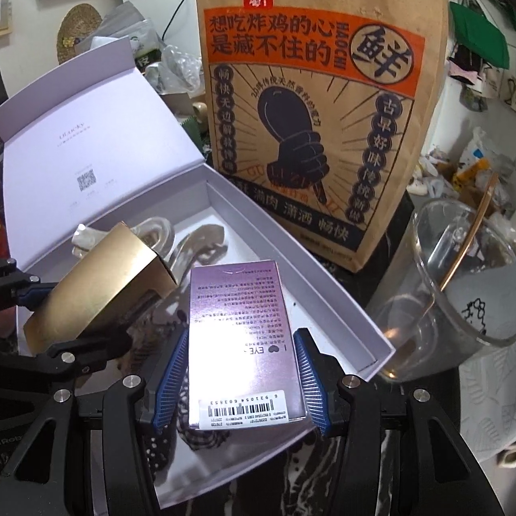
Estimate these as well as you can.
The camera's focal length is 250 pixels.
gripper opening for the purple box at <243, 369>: 4.9cm.
